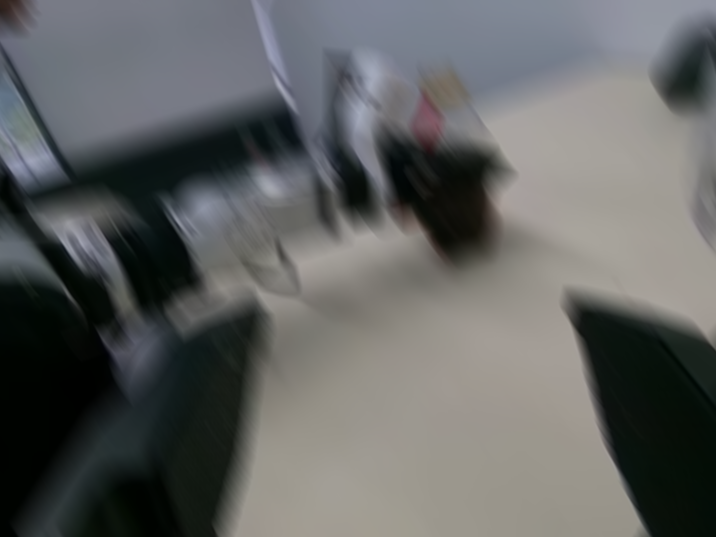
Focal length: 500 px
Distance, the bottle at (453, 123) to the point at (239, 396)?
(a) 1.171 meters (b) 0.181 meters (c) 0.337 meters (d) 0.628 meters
(c) 0.337 meters
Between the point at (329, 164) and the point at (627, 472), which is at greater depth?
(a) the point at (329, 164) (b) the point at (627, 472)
(a) the point at (329, 164)
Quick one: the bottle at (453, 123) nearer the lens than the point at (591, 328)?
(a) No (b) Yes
(a) No
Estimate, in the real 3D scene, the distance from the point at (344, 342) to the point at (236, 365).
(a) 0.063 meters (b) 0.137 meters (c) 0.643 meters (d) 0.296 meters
(d) 0.296 meters
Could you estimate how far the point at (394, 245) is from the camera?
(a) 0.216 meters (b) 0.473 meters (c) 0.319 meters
(b) 0.473 meters
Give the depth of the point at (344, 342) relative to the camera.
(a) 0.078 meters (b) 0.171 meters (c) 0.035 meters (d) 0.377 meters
(d) 0.377 meters
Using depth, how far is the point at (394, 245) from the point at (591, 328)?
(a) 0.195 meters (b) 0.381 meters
(b) 0.381 meters
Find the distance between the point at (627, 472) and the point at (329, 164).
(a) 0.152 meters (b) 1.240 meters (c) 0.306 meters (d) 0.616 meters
(c) 0.306 meters
